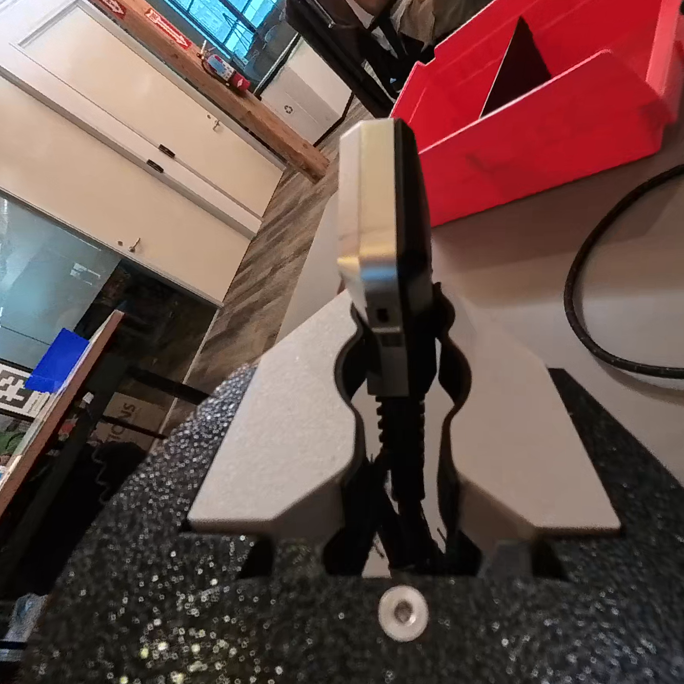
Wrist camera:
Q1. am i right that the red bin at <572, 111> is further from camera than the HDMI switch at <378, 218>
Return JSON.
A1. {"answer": true}

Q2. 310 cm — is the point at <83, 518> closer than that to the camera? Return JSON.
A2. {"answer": true}

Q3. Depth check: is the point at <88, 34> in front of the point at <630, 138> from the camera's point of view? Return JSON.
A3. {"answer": false}

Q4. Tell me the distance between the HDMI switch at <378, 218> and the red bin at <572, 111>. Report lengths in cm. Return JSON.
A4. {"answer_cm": 28.3}

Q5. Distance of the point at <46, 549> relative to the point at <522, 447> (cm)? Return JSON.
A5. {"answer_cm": 190.0}

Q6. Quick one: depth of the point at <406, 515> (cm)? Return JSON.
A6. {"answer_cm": 11.3}

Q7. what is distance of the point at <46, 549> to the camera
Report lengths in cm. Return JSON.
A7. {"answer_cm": 155.5}

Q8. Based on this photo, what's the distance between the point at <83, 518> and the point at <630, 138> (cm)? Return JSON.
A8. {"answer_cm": 183.0}

